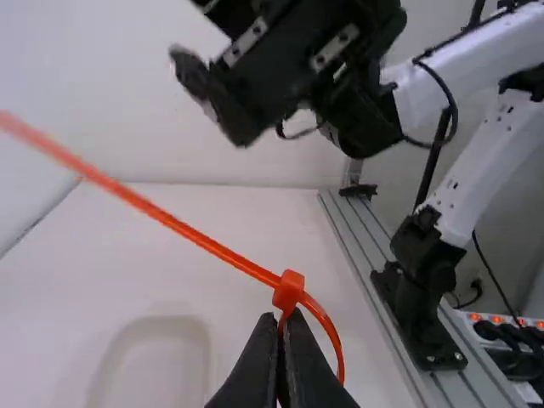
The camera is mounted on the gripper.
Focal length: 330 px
Q: In the actual world, the spot at 15,331 is how far from the spot at 132,370?
A: around 19.2 centimeters
Q: From where this photo was taken, how far away is the spot at 311,373?
A: around 6.0 centimeters
Q: Depth to the spot at 47,164, please.
A: around 77.7 centimeters
